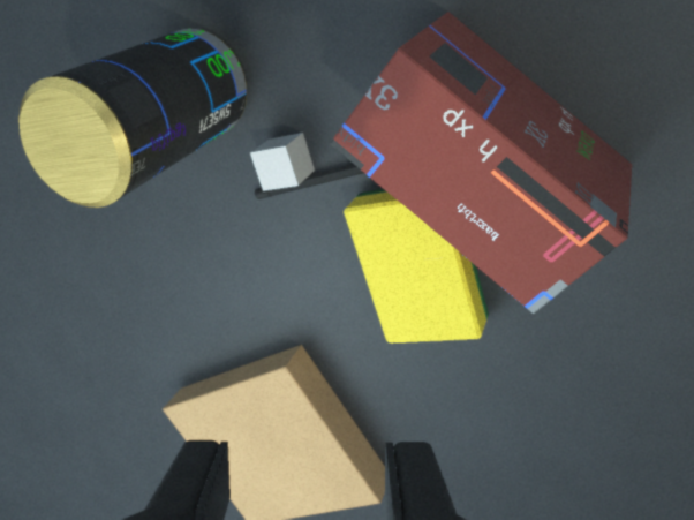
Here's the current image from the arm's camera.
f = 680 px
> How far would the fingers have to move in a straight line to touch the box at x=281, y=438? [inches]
13.8 inches.
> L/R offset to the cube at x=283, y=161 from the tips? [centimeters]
2.8 centimeters to the left.
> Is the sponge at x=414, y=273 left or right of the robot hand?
Right.
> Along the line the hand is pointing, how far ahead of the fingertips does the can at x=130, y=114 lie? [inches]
6.6 inches.
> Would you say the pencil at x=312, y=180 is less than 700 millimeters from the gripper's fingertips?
Yes.
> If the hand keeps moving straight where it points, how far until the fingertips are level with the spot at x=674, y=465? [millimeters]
232 millimeters.
